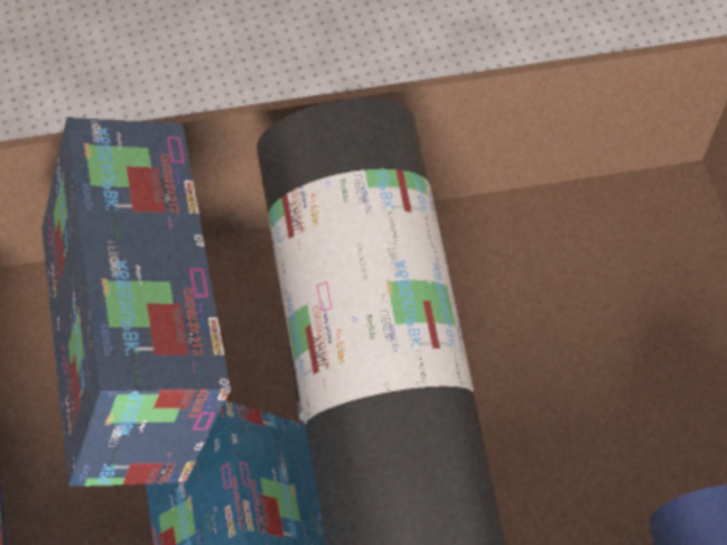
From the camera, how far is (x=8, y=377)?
2.669ft

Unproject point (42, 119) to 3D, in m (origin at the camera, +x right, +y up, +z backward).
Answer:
(-0.441, 0.211, -1.850)

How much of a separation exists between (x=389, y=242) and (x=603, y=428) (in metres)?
0.215

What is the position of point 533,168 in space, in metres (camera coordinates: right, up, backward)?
(0.110, 0.067, -0.887)

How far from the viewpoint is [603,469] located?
2.608 feet

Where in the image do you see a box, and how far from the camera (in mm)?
(129, 304), 629 mm

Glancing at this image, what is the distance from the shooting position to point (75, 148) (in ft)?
2.210

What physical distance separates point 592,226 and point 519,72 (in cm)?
13.5

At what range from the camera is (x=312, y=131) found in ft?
2.279

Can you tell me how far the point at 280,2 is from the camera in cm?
197.7

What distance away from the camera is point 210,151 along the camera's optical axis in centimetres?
80.3

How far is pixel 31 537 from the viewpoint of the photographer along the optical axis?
75.8cm

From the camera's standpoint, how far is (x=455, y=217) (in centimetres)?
88.8
